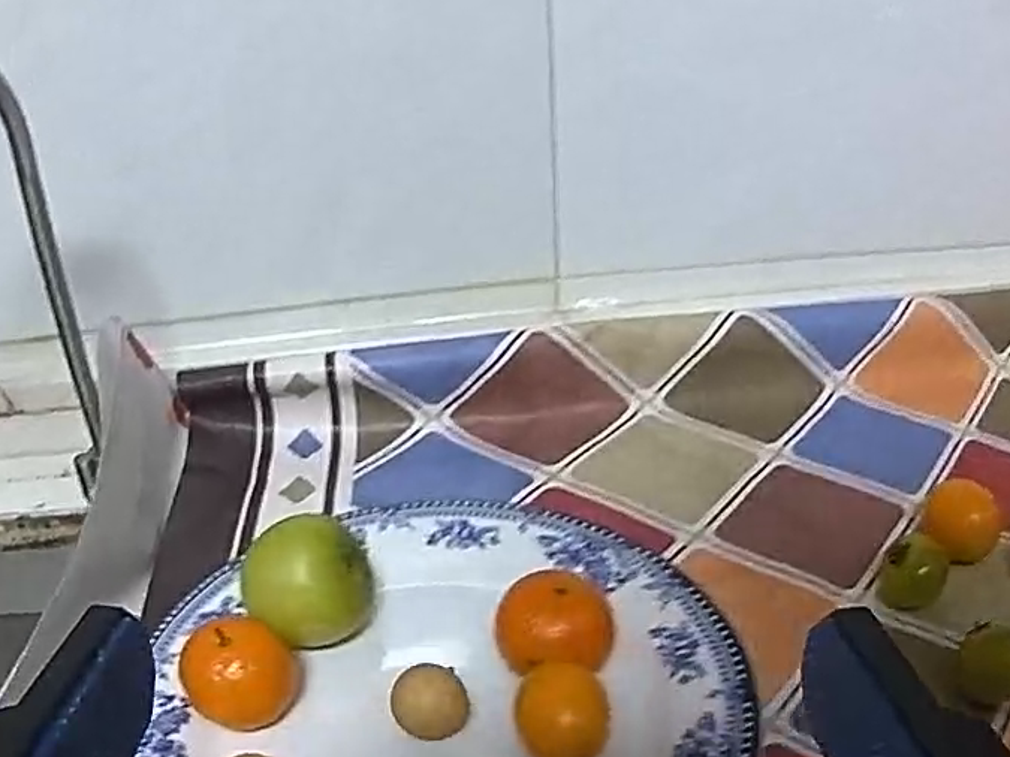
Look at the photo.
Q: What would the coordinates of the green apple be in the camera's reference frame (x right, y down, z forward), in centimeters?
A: [-5.9, 7.4, 31.1]
